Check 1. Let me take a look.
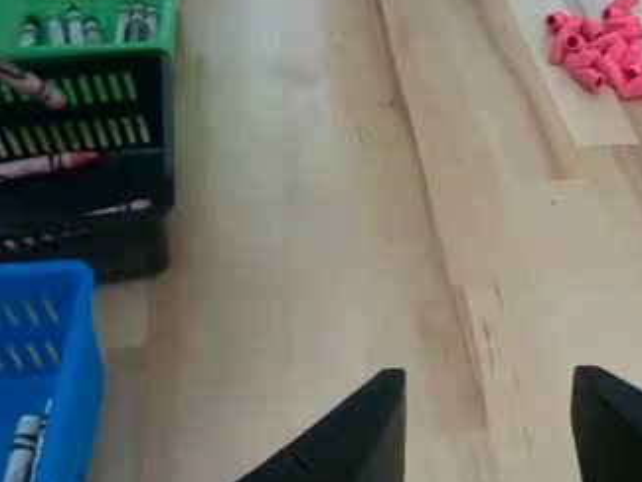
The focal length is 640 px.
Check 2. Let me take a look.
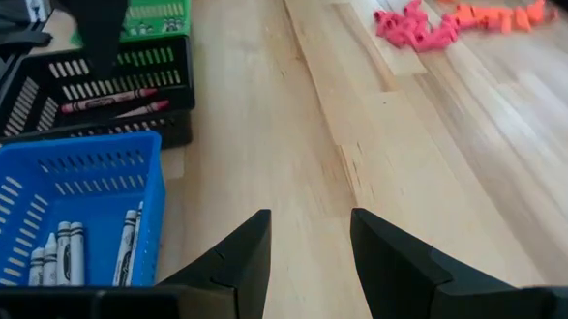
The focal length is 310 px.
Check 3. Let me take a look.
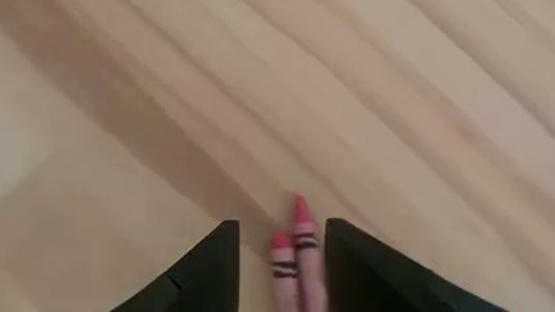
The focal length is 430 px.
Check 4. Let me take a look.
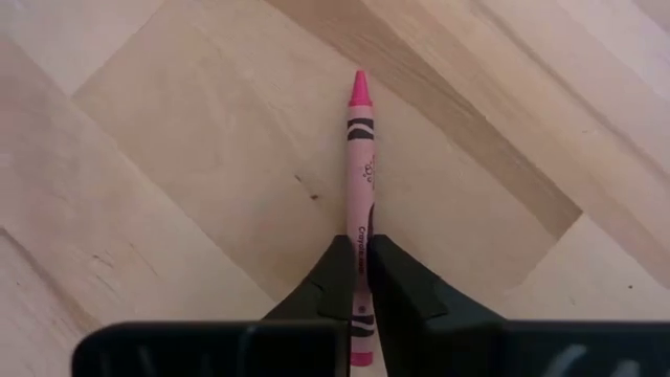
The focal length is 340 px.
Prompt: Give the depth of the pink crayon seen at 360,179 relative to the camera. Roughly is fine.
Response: 4 in

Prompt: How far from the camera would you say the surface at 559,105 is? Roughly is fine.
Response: 4 in

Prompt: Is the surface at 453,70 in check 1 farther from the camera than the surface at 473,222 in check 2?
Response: yes

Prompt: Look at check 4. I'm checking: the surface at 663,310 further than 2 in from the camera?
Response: yes

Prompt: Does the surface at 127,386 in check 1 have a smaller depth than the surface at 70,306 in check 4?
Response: no

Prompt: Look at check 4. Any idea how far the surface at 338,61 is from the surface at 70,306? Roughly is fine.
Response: 5 in

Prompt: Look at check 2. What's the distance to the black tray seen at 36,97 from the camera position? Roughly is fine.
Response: 11 in

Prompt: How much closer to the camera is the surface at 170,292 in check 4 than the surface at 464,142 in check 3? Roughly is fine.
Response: 3 in

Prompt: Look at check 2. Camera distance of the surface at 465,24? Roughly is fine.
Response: 16 in

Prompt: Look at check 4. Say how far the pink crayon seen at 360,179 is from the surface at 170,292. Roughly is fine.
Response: 3 in

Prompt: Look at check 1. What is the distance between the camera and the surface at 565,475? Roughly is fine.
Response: 9 in

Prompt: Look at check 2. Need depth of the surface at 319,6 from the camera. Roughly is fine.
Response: 18 in

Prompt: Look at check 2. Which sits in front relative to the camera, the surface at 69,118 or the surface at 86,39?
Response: the surface at 86,39

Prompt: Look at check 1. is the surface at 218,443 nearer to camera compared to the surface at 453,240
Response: yes

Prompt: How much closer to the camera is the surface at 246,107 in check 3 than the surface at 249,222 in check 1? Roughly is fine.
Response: 6 in

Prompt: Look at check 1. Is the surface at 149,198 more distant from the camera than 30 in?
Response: no

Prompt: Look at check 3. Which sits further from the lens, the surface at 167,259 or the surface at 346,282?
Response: the surface at 167,259

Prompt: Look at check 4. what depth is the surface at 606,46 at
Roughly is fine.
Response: 4 in

